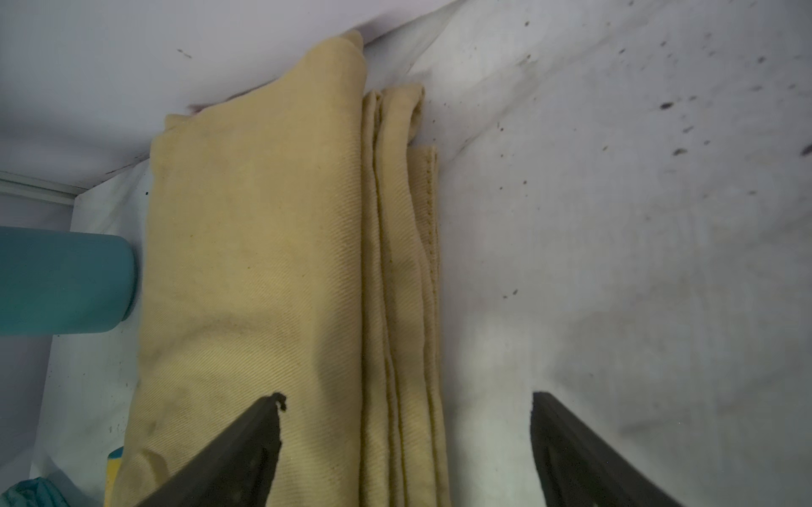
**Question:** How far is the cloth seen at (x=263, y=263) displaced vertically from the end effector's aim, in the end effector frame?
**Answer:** Up: 0.6 inches

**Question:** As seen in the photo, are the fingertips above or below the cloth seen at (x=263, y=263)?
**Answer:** Below

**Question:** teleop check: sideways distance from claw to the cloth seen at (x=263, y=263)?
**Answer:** Left: 2.9 inches

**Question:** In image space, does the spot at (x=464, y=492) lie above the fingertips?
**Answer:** No

